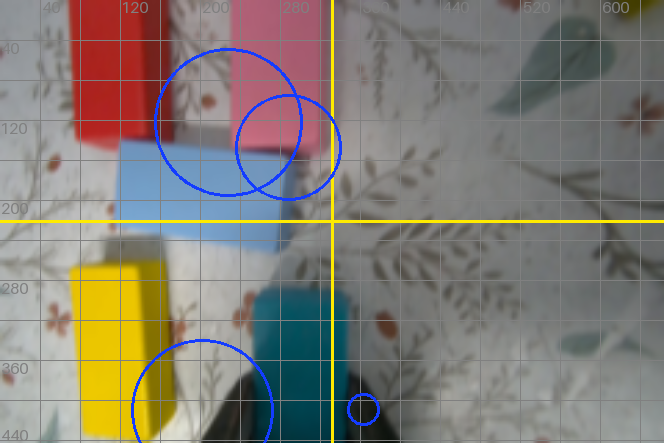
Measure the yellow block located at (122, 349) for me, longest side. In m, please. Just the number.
0.062
